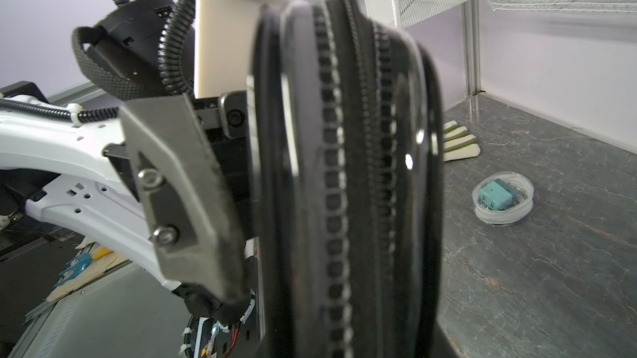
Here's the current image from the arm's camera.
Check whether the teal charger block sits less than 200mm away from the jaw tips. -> no
